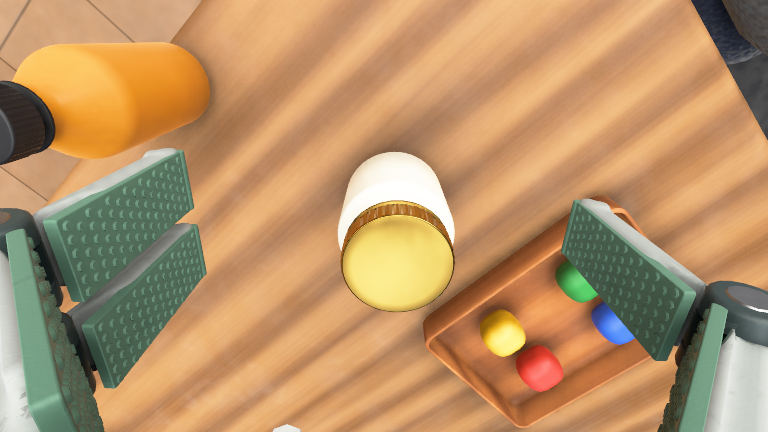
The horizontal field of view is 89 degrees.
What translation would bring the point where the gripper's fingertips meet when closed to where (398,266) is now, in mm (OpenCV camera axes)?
(8, 24, 29)

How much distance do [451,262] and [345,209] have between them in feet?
0.222

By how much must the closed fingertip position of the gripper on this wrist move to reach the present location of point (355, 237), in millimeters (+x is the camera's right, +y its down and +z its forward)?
(-14, 9, 22)

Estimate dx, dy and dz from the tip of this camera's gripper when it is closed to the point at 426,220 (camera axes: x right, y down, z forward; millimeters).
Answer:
(22, 0, 19)

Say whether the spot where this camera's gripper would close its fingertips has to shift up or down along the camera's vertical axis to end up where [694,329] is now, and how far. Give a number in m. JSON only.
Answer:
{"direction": "down", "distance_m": 0.031}

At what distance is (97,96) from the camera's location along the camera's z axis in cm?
17.0

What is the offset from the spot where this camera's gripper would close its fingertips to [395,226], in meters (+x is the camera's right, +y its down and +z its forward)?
(0.006, 0.003, 0.019)

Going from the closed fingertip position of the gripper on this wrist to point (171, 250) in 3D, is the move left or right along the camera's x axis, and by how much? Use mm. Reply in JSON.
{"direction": "left", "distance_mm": 83}

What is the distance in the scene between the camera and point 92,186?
121mm

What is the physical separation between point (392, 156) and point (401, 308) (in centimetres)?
10.5

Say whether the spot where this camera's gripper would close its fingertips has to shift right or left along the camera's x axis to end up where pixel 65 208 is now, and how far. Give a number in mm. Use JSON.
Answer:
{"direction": "left", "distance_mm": 86}

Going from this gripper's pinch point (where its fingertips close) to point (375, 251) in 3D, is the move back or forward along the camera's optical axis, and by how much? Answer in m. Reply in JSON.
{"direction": "forward", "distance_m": 0.025}

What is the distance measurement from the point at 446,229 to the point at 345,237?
2.27 inches

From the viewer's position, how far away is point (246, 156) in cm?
28.5

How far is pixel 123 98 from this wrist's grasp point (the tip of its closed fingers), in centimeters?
12.9

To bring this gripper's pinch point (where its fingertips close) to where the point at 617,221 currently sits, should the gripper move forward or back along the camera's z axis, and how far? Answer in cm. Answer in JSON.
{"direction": "back", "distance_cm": 2.6}

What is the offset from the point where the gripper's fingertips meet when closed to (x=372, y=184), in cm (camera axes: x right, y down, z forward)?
(-0.6, -2.0, 4.9)

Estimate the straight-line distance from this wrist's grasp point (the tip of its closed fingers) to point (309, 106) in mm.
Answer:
132

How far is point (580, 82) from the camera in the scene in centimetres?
26.3

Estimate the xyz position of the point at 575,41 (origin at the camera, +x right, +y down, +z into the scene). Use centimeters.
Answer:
(12.3, -11.2, 25.3)
